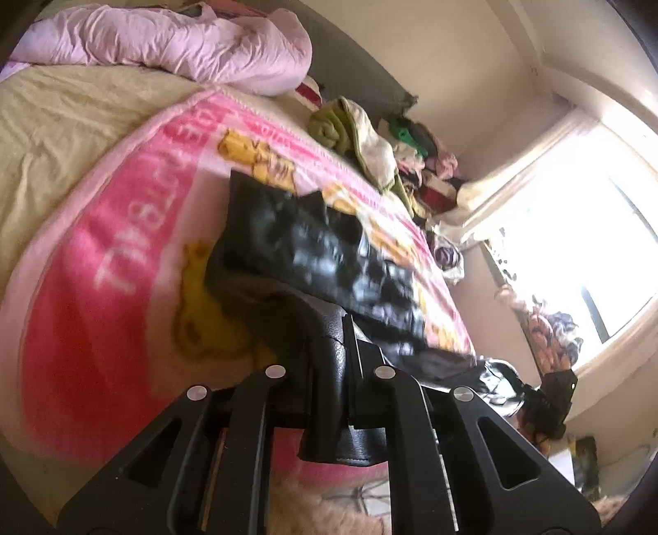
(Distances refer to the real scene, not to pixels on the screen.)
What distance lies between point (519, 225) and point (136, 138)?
2.803 m

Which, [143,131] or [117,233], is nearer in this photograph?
[117,233]

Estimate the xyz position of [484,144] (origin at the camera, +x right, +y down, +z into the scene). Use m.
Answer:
(1.739, -1.305, 2.206)

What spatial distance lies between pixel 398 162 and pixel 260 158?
1.529 m

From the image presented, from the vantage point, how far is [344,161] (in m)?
1.020

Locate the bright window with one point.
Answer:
(584, 222)

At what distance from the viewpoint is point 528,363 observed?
128.6cm

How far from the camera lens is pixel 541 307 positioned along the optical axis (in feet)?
4.760

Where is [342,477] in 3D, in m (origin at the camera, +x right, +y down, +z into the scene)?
(0.015, 0.231, 0.199)

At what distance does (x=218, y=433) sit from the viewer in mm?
61

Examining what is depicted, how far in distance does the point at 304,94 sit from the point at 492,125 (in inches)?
88.85

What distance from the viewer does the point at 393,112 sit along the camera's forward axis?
191.0 cm

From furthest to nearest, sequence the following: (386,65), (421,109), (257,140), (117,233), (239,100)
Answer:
(421,109) > (386,65) > (239,100) > (257,140) > (117,233)

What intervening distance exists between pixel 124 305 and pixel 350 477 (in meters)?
0.286

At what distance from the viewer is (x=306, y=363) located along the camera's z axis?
0.088m

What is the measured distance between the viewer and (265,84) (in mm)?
791

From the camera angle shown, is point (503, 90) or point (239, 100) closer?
point (239, 100)

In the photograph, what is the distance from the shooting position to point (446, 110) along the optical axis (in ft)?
6.834

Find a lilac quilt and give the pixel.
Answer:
(165,45)

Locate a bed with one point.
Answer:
(49,136)
